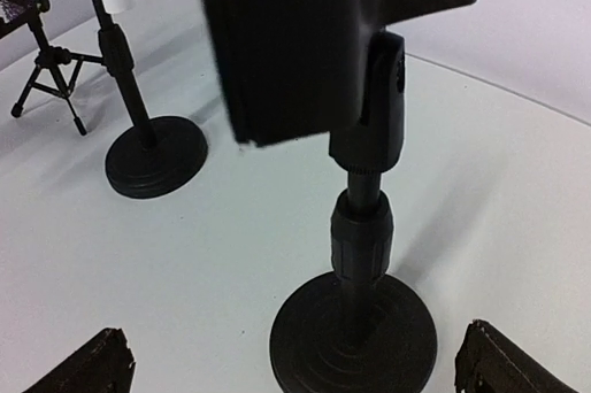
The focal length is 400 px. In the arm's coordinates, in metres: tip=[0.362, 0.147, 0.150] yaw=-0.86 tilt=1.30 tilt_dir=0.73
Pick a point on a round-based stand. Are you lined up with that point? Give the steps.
Round-based stand: at (343, 383)
Where the gripper would land if it went straight down: below the image
Offset right in the image ~ 0.018 m
Offset up in the image ~ 0.028 m
Image right, in the arm's axes = (cos(yaw), sin(yaw)) = (cos(-0.86), sin(-0.86)) = (0.652, -0.758)
Image up, in the arm's axes = (-sin(yaw), cos(yaw)) = (0.758, 0.652)
Move = offset right * image right + offset up * image up = 0.018 * (0.652, -0.758) + 0.028 * (0.758, 0.652) = (0.033, 0.005) m
New position = tip + move = (0.362, 0.147) + (0.033, 0.005) = (0.395, 0.152) m
Length of the move = sqrt(0.033**2 + 0.005**2) = 0.033 m
Lined up (within 0.02 m)? 0.033 >= 0.02, so no
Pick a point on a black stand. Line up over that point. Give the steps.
Black stand: at (353, 337)
Where the gripper would land if it went straight down: below the image
Offset right in the image ~ 0.026 m
Offset up in the image ~ 0.054 m
Image right, in the arm's axes = (cos(yaw), sin(yaw)) = (cos(-0.86), sin(-0.86)) = (0.652, -0.758)
Image up, in the arm's axes = (-sin(yaw), cos(yaw)) = (0.758, 0.652)
Move = offset right * image right + offset up * image up = 0.026 * (0.652, -0.758) + 0.054 * (0.758, 0.652) = (0.058, 0.016) m
New position = tip + move = (0.362, 0.147) + (0.058, 0.016) = (0.420, 0.163) m
Length of the move = sqrt(0.058**2 + 0.016**2) = 0.060 m
Already lined up (within 0.02 m)? 0.060 >= 0.02, so no
